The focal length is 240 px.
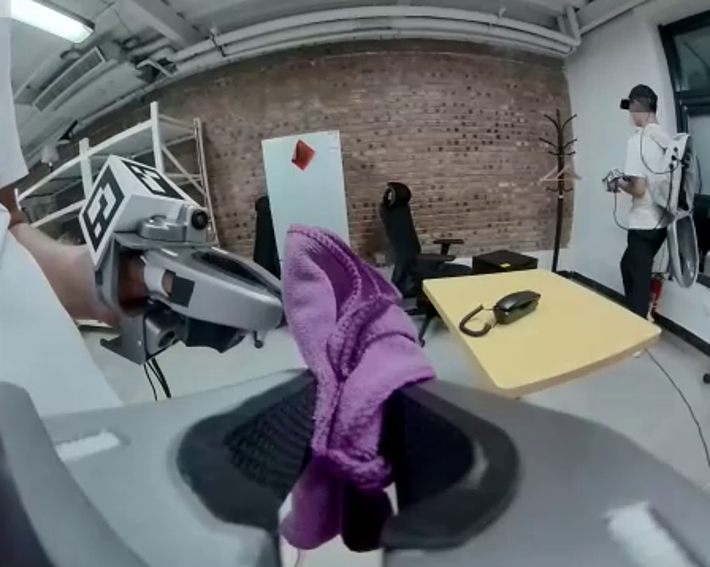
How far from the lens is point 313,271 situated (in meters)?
0.104

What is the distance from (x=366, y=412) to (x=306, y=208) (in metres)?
1.594

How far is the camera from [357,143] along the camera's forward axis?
6.330 feet

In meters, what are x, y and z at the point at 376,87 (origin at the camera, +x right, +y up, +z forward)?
(0.203, 1.753, 1.732)

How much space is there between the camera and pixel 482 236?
2274mm

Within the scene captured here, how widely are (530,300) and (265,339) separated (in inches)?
74.90

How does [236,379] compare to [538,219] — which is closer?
[236,379]

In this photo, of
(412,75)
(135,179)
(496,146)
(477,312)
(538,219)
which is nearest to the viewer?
(135,179)

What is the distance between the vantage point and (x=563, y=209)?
2.160 meters

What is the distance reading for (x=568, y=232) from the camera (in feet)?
7.424

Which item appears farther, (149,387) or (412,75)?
(412,75)

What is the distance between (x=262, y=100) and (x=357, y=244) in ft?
5.479

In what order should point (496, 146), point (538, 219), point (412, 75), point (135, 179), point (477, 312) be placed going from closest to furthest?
point (135, 179) → point (477, 312) → point (412, 75) → point (496, 146) → point (538, 219)

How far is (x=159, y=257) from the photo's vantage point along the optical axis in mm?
128

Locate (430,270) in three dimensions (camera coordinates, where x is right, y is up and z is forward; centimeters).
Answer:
(48.8, 8.3, 150.8)

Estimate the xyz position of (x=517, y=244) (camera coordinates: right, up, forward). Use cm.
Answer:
(178.6, 39.3, 231.2)

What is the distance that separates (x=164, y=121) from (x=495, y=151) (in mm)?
3003

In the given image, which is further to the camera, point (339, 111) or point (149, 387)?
point (339, 111)

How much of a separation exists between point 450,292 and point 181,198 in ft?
2.810

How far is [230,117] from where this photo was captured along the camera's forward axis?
1.792m

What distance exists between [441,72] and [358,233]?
1.771 meters

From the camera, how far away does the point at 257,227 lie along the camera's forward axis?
6.710 feet

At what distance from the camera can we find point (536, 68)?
156.3 centimetres
